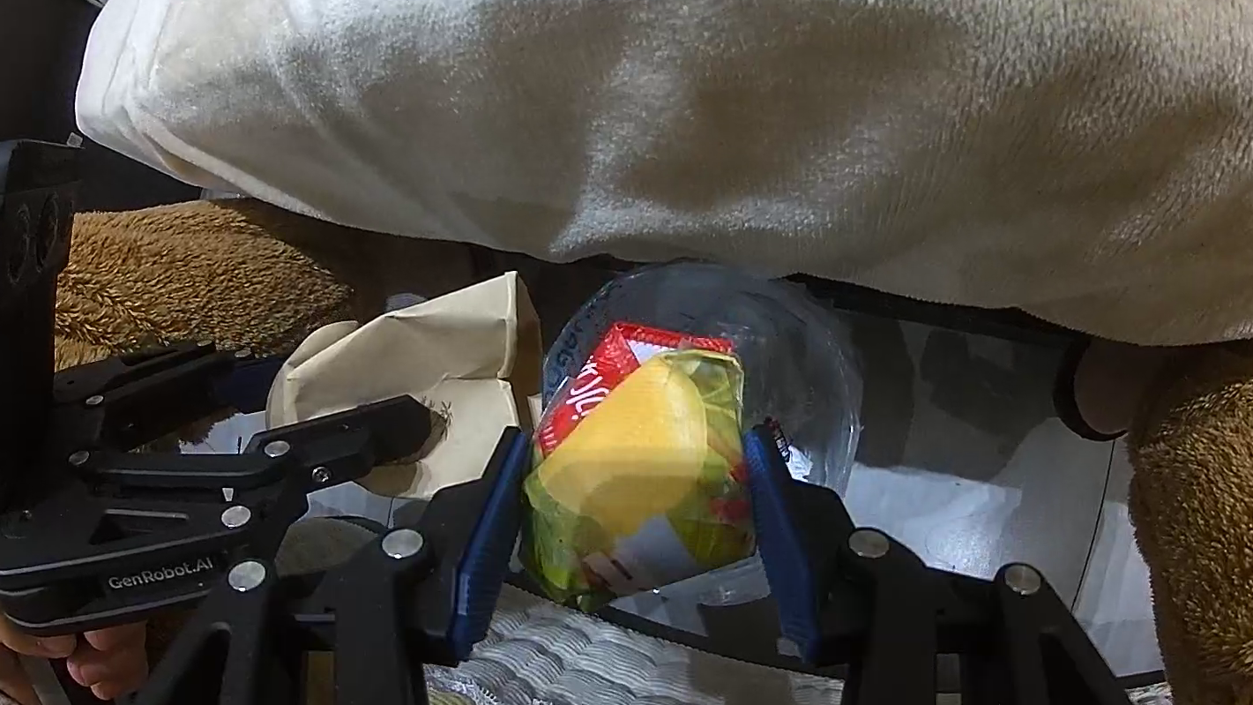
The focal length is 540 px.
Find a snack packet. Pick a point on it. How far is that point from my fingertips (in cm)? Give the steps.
Where the fingertips would meet: at (635, 458), depth: about 12.9 cm
Snack packet: at (636, 490), depth: about 10.4 cm
Ahead = object depth - fingertip depth = 10.4 - 12.9 = -2.5 cm
Right of the fingertips: about 0.0 cm
Down from the fingertips: about 0.0 cm
Straight-line distance = sqrt(ahead^2 + right^2 + down^2) = sqrt((-2.5)^2 + 0.0^2 + 0.0^2) = 2.5 cm
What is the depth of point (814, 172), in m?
0.127
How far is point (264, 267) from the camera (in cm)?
29.8
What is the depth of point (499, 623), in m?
0.349
